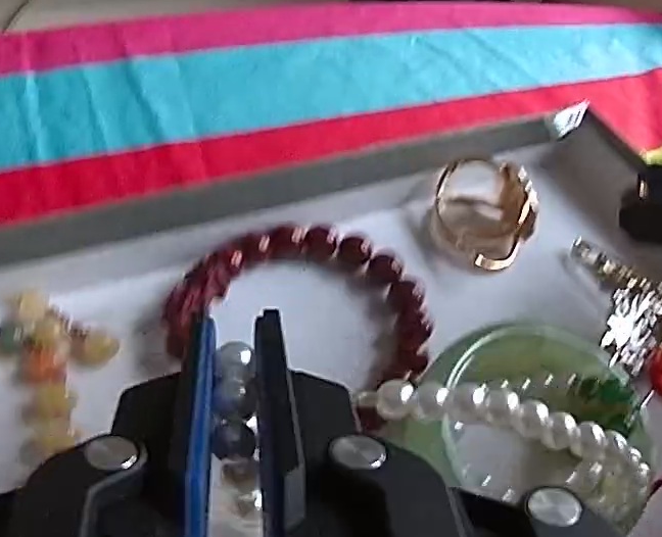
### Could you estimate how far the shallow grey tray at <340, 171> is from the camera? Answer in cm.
21.1

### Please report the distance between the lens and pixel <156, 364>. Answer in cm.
17.2

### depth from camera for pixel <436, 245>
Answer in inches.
9.0

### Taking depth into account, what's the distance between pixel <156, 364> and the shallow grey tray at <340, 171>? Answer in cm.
8.9

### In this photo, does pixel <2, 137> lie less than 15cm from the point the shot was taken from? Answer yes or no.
no

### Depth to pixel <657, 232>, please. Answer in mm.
193

